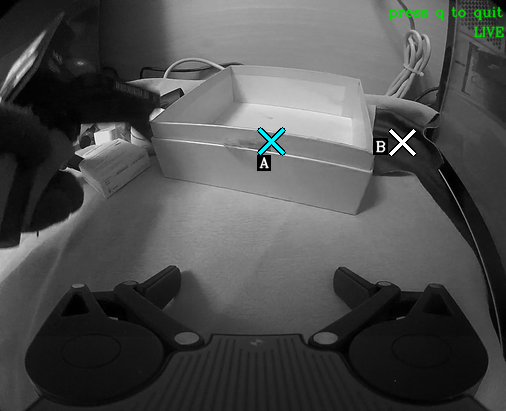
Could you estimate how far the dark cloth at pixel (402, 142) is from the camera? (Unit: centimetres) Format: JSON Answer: {"value_cm": 27.2}
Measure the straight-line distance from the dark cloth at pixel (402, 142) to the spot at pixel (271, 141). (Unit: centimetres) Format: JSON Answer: {"value_cm": 22.3}
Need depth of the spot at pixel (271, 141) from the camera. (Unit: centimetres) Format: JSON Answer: {"value_cm": 17.1}
